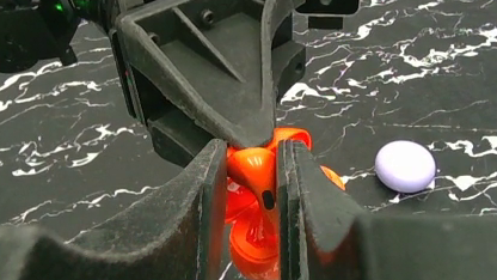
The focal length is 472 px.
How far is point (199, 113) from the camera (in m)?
0.174
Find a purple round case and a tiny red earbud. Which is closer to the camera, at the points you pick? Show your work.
Purple round case: at (405, 165), depth ≈ 38.8 cm
Tiny red earbud: at (264, 161), depth ≈ 14.3 cm
Compare the depths: 14.3 < 38.8
Answer: tiny red earbud
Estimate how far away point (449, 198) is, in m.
0.384
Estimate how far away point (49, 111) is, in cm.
50.2
